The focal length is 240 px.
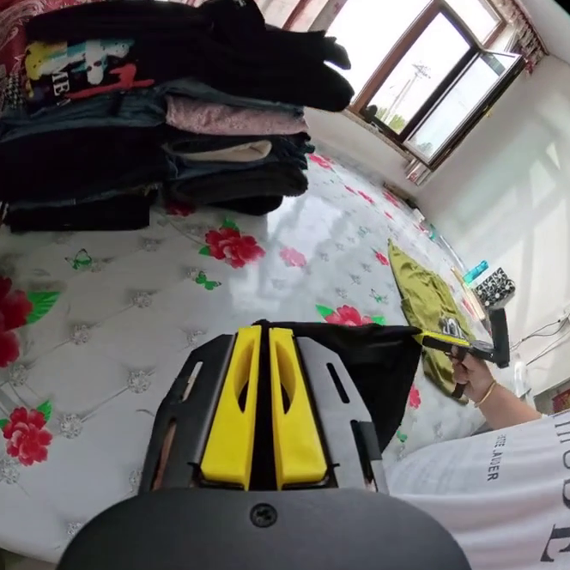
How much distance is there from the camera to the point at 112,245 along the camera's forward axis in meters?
0.355

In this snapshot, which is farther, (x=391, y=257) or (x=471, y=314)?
(x=471, y=314)

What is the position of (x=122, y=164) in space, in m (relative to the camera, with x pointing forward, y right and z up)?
(0.335, -0.270, 0.220)

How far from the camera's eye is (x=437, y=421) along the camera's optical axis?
45.2 centimetres

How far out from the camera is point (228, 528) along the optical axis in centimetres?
3.3

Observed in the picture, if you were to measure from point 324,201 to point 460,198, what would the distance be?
154.5cm

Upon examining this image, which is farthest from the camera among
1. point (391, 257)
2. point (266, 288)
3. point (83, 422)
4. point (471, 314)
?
point (471, 314)

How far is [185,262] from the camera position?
0.409 metres

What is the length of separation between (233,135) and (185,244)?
222 mm

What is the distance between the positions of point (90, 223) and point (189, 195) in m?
0.213

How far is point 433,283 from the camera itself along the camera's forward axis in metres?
0.973

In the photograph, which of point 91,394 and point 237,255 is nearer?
point 91,394

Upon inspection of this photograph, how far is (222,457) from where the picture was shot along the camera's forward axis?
2.14 inches

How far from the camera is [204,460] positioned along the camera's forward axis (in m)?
0.053

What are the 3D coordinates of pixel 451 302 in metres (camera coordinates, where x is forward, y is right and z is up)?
(0.961, 0.764, -0.051)

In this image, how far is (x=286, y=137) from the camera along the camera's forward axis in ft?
1.481

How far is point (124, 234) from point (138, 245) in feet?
0.136

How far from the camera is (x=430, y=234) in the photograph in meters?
1.624

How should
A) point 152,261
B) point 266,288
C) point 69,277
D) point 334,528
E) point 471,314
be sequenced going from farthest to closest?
point 471,314 → point 266,288 → point 152,261 → point 69,277 → point 334,528

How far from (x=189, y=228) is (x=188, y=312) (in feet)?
0.676

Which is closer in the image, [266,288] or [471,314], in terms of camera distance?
[266,288]

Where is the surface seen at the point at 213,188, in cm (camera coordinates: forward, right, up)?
(50.0, -15.2, 21.5)

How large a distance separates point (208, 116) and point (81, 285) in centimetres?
33.9
